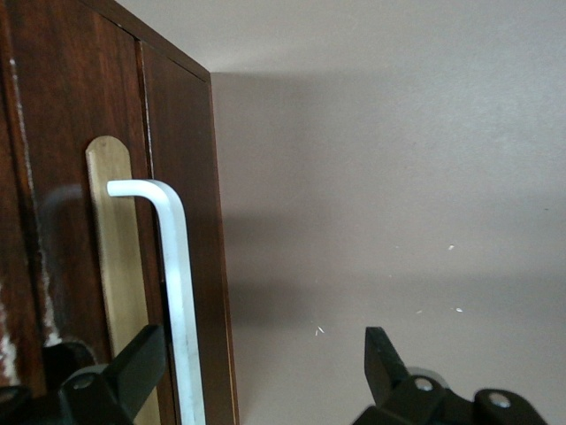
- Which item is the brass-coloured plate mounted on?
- The brass-coloured plate is mounted on the dark brown wooden surface.
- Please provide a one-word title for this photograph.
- Handle
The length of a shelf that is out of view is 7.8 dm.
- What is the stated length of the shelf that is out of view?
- The stated length of the shelf is 7.8 dm.
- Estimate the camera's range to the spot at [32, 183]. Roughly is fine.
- 122 mm
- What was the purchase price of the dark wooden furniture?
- The photo cannot show that.
